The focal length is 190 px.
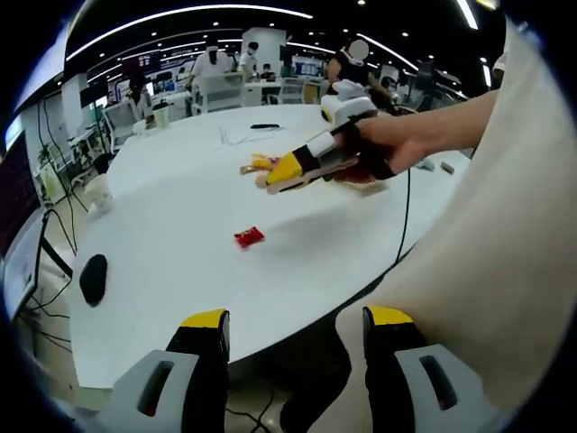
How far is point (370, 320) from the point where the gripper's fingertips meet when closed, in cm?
5.9

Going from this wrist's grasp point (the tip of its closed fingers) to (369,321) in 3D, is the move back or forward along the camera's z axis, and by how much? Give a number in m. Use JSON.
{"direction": "back", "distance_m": 0.039}

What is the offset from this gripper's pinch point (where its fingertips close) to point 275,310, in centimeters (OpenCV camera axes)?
(-2.0, 6.7, 10.7)

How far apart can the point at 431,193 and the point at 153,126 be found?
1.255 meters

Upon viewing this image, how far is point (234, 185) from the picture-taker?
0.418m

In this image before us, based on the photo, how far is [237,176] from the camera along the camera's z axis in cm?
44.6

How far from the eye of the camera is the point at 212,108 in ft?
5.159

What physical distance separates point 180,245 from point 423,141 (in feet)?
1.294

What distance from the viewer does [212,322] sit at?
8.6cm

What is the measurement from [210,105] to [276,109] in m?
1.017

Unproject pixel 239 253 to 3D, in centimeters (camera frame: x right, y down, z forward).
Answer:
(-8.4, 5.2, 29.1)

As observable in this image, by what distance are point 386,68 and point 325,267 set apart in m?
5.564

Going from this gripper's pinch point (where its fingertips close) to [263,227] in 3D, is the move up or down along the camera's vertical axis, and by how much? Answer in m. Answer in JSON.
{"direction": "up", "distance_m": 0.038}

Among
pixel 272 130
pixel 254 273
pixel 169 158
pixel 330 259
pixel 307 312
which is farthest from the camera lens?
pixel 272 130

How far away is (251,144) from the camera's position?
0.588 metres

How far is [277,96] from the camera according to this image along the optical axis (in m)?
2.513

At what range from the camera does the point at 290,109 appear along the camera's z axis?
1.027 metres

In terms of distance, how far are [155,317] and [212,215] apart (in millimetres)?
215

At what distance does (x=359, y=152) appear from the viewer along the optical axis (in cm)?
23.3

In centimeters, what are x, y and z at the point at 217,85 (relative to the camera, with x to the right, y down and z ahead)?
(-73.8, -133.8, 143.9)

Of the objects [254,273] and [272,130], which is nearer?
[254,273]

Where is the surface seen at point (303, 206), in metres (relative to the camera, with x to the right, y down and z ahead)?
(0.022, -0.030, 0.385)

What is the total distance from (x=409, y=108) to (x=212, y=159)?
2246mm

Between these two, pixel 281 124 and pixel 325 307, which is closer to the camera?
pixel 325 307

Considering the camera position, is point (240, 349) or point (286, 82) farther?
point (286, 82)

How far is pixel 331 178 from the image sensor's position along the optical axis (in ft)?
0.905

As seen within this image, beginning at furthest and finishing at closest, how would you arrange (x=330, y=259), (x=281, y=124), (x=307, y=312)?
(x=281, y=124), (x=330, y=259), (x=307, y=312)
